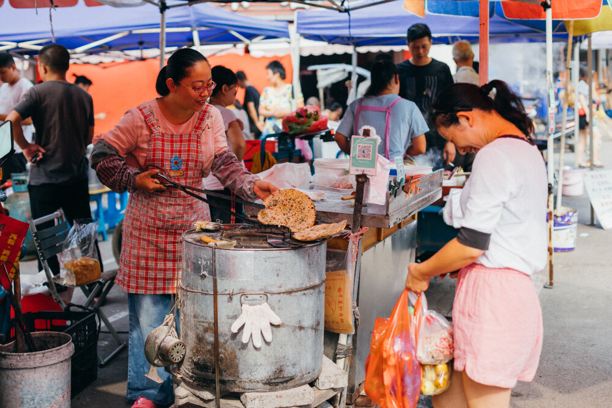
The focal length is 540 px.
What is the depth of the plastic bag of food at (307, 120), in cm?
473.0
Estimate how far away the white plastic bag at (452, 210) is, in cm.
208.8
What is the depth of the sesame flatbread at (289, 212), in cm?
241.6
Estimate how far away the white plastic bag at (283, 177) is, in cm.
341.2
